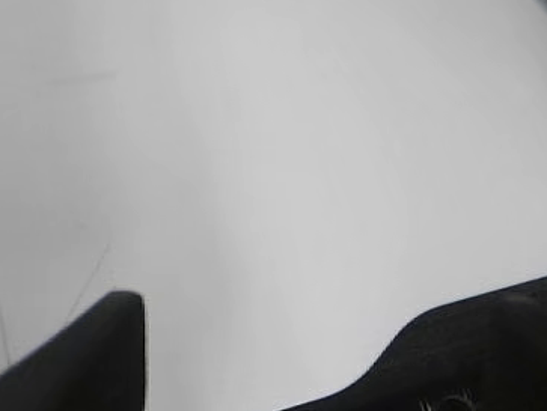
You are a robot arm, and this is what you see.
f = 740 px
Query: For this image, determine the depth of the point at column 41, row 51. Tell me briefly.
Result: Approximately 39.5 cm.
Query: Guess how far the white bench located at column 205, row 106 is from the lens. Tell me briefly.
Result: Approximately 39.1 cm.
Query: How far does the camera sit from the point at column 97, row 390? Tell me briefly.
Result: 10.7 cm from the camera.
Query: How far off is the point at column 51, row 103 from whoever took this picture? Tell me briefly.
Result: 39.0 cm or so.
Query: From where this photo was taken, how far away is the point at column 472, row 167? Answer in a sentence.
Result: It's about 38.5 cm away.
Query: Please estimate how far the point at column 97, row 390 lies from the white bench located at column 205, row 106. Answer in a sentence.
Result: It comes to 29.5 cm.
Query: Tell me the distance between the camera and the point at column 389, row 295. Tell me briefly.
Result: Around 37.3 cm.
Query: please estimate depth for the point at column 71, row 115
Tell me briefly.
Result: 38.9 cm from the camera.
